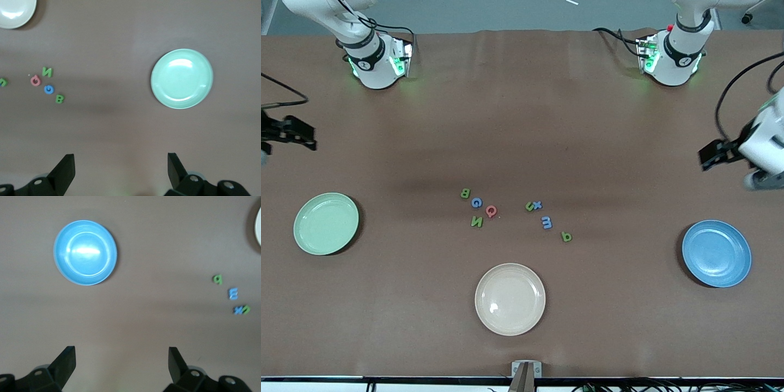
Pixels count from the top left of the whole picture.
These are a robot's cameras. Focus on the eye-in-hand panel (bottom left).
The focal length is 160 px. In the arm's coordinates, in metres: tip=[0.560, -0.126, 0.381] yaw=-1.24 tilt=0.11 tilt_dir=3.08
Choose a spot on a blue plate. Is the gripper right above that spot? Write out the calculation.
Blue plate: pixel (85, 252)
Going straight down, the gripper lands at: (133, 293)
Error right in the image ≈ -0.153 m
Error up in the image ≈ 0.139 m
Image right, in the arm's axes = (cos(yaw), sin(yaw)) = (cos(-1.24), sin(-1.24)) = (0.325, -0.946)
Image up, in the arm's axes = (-sin(yaw), cos(yaw)) = (0.946, 0.325)
Move = error right × image right + error up × image up = -0.153 × (0.325, -0.946) + 0.139 × (0.946, 0.325) = (0.082, 0.190) m
Goal = tip + move = (0.560, -0.126) + (0.082, 0.190) = (0.642, 0.064) m
Length of the move = √(0.082² + 0.190²) = 0.207 m
Lined up (within 0.02 m)? 0.207 ≥ 0.02, so no
